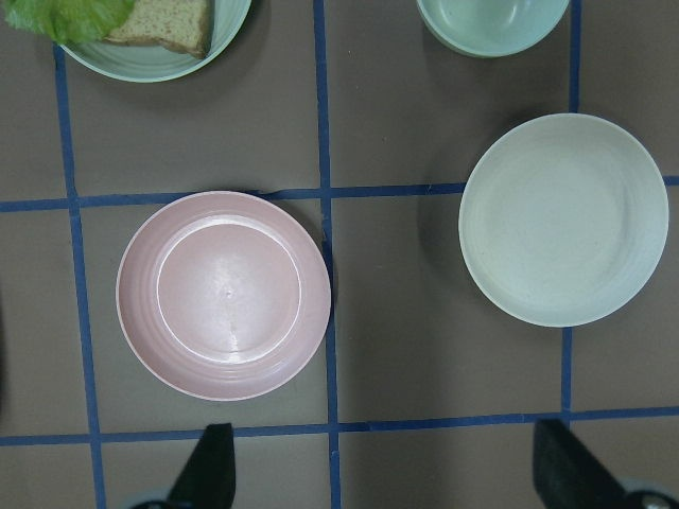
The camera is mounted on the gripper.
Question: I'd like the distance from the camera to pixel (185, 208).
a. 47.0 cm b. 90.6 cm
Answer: a. 47.0 cm

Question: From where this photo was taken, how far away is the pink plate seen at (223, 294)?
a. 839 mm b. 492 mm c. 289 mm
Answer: b. 492 mm

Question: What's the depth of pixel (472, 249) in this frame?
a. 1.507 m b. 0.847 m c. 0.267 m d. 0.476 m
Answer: d. 0.476 m

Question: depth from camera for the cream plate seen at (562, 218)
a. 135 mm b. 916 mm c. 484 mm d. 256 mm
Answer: c. 484 mm

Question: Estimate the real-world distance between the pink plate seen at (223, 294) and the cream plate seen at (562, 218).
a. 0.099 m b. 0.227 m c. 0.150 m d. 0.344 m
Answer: d. 0.344 m

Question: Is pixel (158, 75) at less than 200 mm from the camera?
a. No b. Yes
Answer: a. No

